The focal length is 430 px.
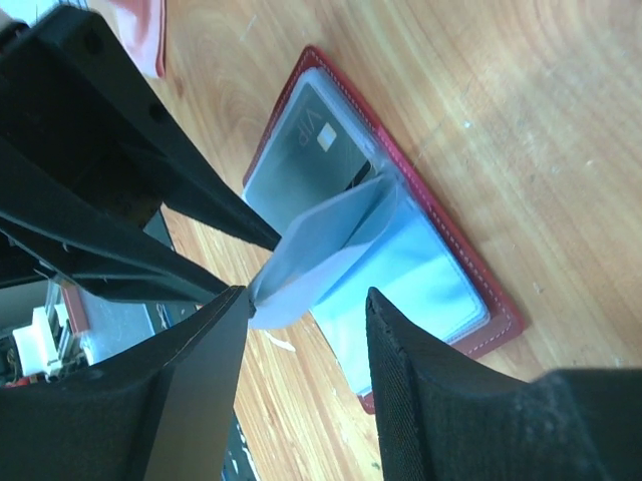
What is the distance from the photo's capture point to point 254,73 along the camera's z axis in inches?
10.04

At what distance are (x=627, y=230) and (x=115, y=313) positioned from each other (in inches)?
23.74

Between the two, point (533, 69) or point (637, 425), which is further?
point (533, 69)

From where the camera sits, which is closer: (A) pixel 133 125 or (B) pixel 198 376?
(B) pixel 198 376

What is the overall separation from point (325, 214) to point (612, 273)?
95mm

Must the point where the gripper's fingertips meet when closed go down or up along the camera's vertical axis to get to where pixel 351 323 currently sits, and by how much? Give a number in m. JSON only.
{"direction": "down", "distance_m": 0.022}

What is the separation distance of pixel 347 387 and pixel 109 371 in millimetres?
184

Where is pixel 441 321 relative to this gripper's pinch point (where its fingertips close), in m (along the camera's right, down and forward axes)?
(0.054, 0.013, 0.020)

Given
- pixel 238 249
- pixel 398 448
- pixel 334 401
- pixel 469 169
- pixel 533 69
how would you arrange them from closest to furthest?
1. pixel 398 448
2. pixel 533 69
3. pixel 469 169
4. pixel 334 401
5. pixel 238 249

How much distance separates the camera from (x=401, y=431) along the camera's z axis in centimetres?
7.4

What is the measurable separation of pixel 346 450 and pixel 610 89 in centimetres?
22.1

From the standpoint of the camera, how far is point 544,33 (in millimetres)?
134

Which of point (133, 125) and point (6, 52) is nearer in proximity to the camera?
point (6, 52)

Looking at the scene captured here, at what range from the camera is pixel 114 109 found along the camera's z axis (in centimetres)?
16.4

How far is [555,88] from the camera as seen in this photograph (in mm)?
135

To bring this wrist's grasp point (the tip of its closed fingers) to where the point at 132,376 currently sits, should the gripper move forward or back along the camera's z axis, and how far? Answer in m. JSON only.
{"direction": "back", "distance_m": 0.077}

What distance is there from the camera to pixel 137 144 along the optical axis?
181 millimetres

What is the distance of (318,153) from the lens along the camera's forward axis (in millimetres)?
205

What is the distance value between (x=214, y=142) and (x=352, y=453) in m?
0.222

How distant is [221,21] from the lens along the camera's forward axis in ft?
0.895

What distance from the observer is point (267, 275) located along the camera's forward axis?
155mm

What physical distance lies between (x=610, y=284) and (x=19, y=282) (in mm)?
4509

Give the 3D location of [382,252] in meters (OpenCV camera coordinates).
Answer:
(0.027, 0.005, 0.189)

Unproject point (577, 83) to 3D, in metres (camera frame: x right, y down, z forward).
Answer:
(0.078, -0.048, 0.130)

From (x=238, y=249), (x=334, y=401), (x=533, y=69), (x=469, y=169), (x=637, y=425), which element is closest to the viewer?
(x=637, y=425)

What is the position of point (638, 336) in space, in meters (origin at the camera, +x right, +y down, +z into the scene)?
(0.096, 0.029, 0.130)

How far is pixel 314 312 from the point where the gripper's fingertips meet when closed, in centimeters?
8.7
